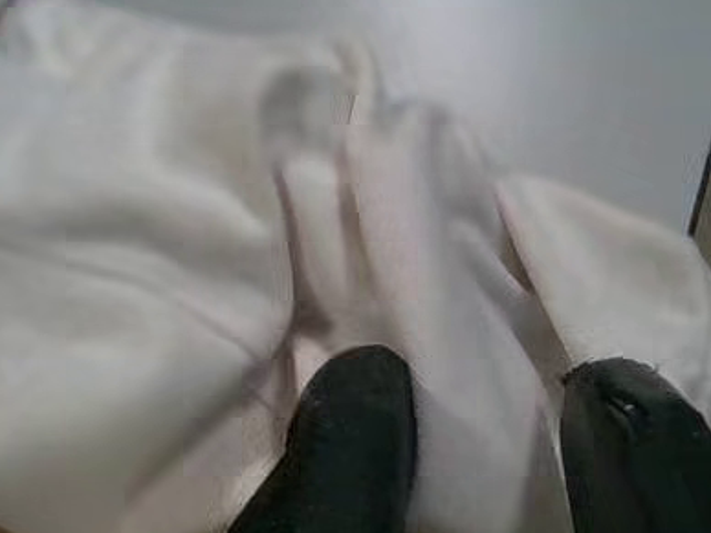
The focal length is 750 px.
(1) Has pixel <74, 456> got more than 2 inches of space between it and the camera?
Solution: yes
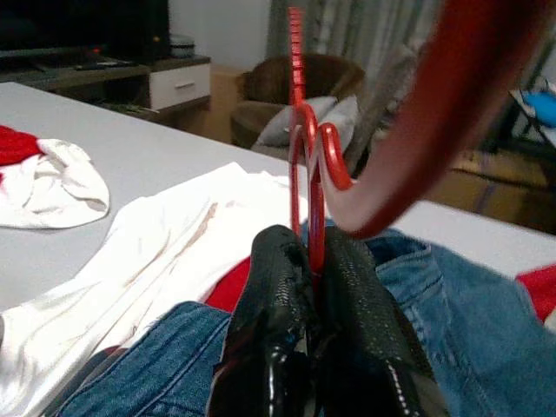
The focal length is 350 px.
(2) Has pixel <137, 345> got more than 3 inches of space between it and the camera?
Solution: yes
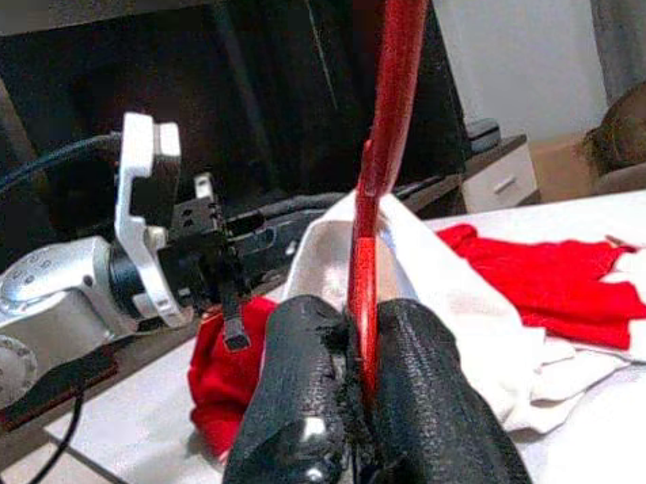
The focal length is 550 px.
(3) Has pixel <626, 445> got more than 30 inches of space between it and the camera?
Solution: no
